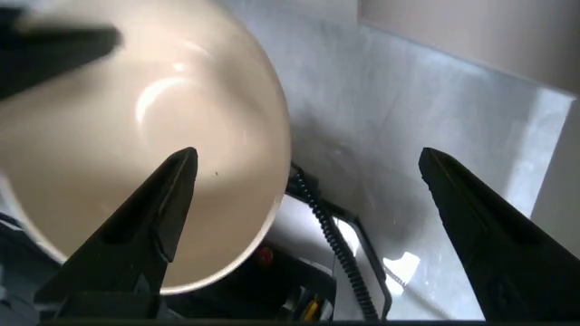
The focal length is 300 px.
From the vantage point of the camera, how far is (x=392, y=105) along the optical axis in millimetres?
672

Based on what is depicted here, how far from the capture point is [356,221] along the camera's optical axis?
49.8cm

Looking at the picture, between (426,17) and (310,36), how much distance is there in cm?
25.7

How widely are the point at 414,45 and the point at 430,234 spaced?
0.43 metres

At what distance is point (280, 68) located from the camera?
709 mm

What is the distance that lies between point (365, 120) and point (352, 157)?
0.09 meters

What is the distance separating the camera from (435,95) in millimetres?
653

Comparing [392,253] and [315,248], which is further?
[392,253]

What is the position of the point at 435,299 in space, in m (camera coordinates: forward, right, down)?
(0.690, 0.347, 0.323)

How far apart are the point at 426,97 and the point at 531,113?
21.3 cm

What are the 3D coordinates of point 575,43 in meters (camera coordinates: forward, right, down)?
(0.483, 0.472, -0.195)

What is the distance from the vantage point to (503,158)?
63.5 centimetres

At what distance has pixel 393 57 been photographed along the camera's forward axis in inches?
26.02

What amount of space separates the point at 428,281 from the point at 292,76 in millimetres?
582

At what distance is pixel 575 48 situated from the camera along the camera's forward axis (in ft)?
1.59

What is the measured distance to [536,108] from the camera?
2.014 ft

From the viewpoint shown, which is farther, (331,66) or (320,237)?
(331,66)

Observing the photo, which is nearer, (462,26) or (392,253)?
(462,26)

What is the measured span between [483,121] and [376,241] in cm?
35.8

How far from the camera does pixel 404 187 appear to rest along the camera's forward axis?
685 mm

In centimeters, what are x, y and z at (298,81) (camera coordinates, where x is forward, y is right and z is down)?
(70.6, 2.5, -19.4)
